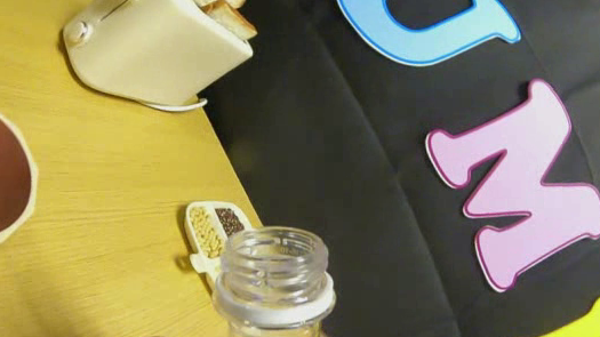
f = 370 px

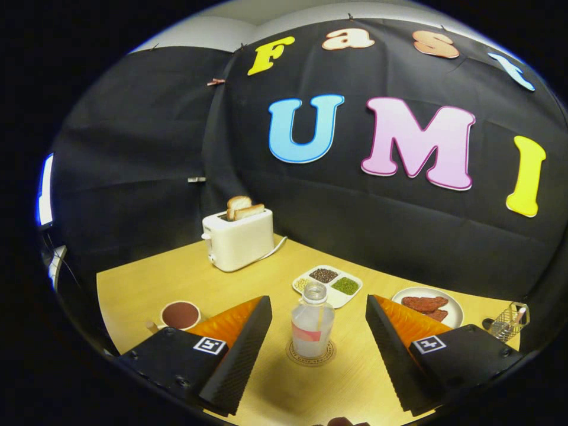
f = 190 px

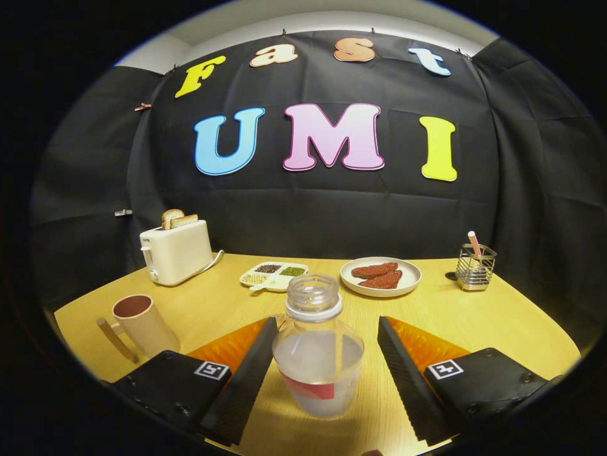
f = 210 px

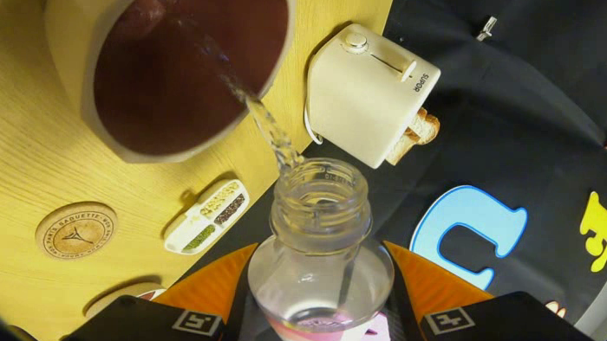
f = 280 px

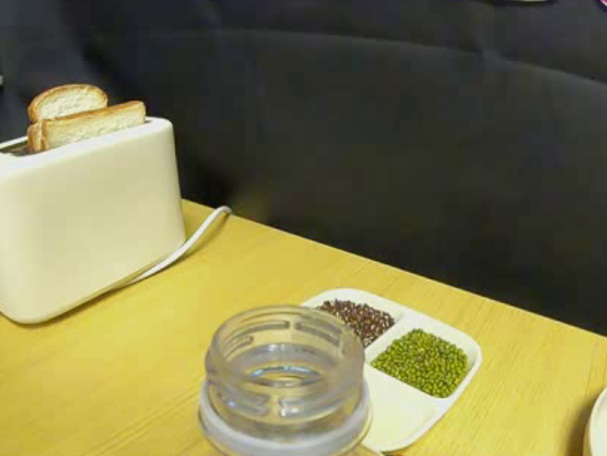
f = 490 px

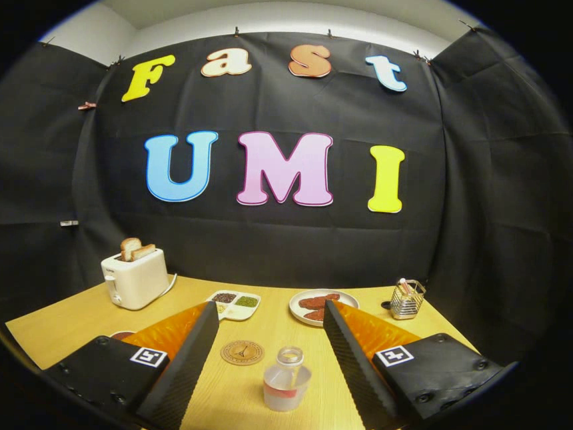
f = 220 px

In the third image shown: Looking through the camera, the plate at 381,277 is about 43cm away.
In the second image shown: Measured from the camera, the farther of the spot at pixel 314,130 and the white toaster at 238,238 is the spot at pixel 314,130.
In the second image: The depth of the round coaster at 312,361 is 22cm.
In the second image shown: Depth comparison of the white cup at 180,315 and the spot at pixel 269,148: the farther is the spot at pixel 269,148.
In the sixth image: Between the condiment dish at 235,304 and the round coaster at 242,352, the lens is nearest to the round coaster.
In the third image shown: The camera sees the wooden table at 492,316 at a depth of 22cm.
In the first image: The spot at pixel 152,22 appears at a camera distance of 33cm.
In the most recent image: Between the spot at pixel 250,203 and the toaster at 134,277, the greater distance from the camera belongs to the spot at pixel 250,203.
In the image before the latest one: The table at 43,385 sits 30cm from the camera.
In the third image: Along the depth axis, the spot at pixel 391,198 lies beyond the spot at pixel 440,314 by 32cm.
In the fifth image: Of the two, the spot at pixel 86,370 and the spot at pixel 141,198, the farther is the spot at pixel 141,198.
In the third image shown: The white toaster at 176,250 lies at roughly 47cm from the camera.
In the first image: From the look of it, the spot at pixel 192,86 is 49cm from the camera.
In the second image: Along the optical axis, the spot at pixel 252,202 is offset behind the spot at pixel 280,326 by 58cm.
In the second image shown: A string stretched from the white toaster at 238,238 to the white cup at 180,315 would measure 29cm.
